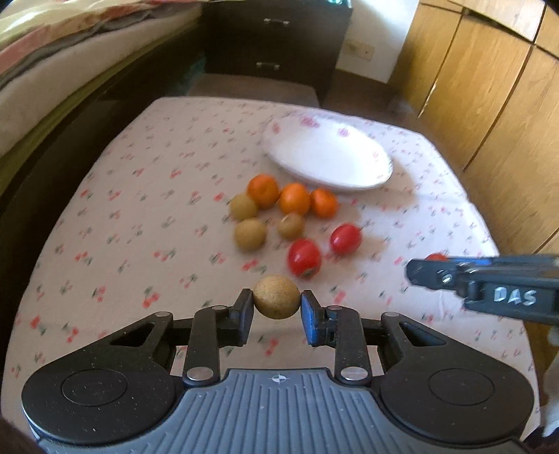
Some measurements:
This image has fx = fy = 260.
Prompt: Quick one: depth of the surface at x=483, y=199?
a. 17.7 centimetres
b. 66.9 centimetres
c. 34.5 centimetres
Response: b

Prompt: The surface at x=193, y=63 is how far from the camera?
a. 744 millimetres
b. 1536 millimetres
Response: a

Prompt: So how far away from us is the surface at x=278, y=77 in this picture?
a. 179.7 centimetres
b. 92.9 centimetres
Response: b

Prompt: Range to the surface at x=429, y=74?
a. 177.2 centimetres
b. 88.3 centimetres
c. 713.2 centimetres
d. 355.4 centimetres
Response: b

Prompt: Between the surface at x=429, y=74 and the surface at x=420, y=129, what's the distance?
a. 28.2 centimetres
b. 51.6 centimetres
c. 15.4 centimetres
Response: a

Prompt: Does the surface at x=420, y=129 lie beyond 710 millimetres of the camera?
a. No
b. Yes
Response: b

